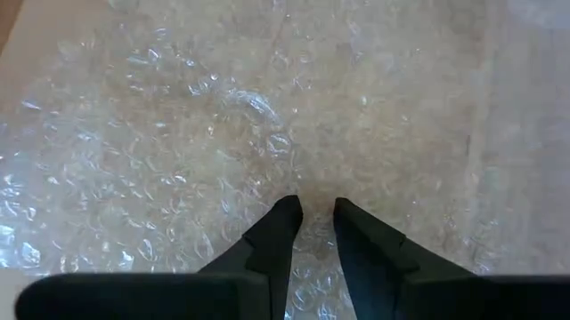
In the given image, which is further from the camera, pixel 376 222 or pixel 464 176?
pixel 464 176

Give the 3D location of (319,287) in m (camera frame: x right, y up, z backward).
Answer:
(0.012, -0.048, -0.111)

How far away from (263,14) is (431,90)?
7.7cm

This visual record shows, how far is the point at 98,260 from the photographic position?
0.11 metres

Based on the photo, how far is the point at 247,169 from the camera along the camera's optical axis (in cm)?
11.3

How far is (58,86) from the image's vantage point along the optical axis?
0.11 metres

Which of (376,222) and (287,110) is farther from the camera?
(287,110)

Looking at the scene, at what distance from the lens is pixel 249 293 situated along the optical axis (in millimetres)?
37

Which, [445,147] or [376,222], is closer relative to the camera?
[376,222]

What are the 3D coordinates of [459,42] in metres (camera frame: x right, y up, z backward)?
(0.075, 0.053, -0.125)

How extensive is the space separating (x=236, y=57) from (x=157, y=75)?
0.03 m

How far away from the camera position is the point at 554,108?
0.414 feet

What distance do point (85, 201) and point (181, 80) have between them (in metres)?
0.06

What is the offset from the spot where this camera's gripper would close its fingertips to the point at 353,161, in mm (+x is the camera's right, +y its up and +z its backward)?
(17, 20, -7)

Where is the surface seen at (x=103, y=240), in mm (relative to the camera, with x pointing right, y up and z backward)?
(-68, -29, -106)

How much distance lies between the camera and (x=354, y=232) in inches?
3.24

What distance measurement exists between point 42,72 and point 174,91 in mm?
50

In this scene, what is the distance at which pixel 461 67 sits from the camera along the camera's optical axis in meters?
0.12

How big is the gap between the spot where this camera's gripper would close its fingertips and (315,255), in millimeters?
17

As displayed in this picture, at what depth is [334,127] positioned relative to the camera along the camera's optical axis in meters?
0.12

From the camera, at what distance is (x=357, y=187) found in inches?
4.56

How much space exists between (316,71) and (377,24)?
3.5 centimetres

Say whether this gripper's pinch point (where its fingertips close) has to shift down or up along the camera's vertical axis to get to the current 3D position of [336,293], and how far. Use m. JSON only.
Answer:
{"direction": "down", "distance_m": 0.032}

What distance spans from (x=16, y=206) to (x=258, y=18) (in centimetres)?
11.6

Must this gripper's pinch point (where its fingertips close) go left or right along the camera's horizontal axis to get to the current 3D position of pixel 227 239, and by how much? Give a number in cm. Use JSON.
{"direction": "left", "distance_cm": 3.3}
